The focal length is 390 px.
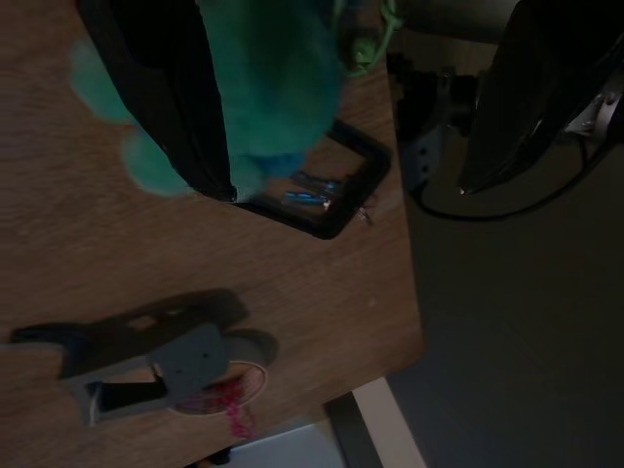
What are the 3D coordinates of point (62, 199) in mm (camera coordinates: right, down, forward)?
(-143, -25, 222)

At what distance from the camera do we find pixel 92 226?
24.0 cm

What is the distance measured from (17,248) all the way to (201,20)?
0.23 meters

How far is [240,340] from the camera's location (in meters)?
0.38

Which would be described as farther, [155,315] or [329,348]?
[329,348]

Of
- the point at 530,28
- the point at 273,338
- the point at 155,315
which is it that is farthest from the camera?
the point at 273,338

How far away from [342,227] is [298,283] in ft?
0.24

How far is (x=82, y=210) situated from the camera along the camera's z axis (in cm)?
23.0

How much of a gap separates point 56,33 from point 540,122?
0.19 m

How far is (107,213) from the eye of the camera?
0.777 feet

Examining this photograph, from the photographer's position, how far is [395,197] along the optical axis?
0.31 metres

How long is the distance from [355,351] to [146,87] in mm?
454

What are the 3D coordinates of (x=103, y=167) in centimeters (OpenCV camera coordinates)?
(-11.5, -4.2, 21.4)

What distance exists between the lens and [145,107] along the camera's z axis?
75 mm

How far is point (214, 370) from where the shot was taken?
0.32 metres

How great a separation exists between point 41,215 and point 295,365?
0.32 m

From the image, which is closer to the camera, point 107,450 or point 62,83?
point 62,83

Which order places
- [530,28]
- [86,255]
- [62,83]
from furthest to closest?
[86,255] > [62,83] > [530,28]

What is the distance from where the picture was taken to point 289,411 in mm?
547

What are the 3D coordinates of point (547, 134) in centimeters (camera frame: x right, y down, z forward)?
(5.0, -2.3, 8.0)

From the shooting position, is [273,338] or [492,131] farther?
[273,338]

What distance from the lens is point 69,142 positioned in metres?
0.20

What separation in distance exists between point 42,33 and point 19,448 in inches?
17.06
